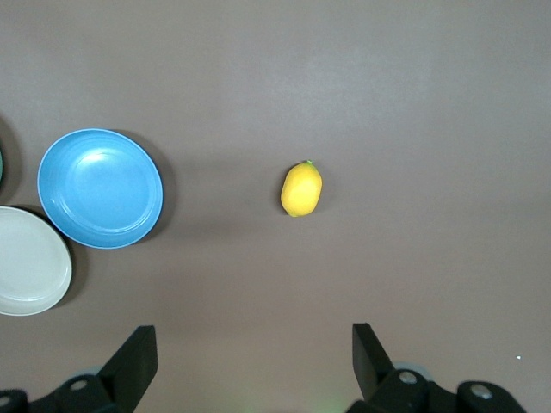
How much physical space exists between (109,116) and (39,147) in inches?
5.16

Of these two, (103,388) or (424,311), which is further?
(424,311)

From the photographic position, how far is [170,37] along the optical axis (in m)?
0.509

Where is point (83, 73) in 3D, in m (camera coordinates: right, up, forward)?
(-0.304, 0.211, 0.518)

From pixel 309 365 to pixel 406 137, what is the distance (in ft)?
1.520

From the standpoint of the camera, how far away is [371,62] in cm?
52.3

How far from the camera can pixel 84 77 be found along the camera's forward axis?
1.705 feet

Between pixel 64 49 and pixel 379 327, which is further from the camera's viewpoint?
pixel 379 327

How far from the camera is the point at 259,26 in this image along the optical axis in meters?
0.508

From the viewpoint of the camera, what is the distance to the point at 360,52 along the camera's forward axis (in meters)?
0.520

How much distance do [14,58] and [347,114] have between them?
527mm

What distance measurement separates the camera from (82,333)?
0.623 metres

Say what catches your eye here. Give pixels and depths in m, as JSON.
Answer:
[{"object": "lemon", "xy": [300, 188], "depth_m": 0.501}, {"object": "blue plate", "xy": [101, 188], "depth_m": 0.552}]

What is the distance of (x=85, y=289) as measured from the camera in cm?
60.2

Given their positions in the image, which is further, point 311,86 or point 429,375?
point 429,375

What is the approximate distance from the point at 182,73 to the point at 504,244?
2.074 ft

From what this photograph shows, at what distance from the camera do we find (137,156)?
1.765 ft

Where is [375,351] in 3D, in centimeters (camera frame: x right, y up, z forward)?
(3.6, -5.3, 12.3)
